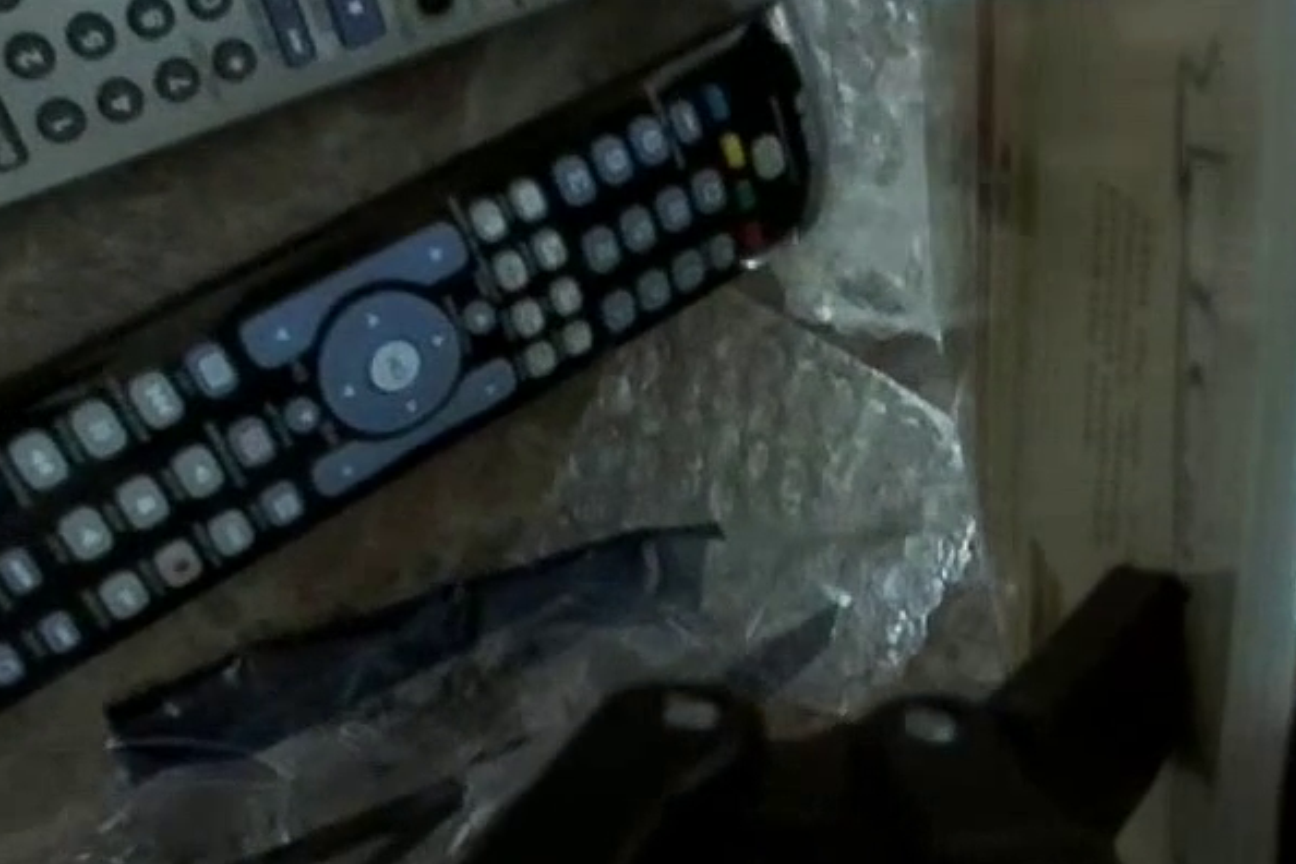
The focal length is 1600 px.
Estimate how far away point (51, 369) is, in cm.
24.5
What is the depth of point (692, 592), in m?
0.335
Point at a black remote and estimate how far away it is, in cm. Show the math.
Location: (31, 522)
Edges: (226, 275), (340, 506)
Apparent size = sqrt((340 - 226)**2 + (506 - 275)**2) = 258 px
Physical size ~ 4.3 cm
Distance from the camera = focal length * physical size / apparent size = 1600 * 4.3 / 258 = 26.7 cm
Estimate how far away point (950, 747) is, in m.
0.121
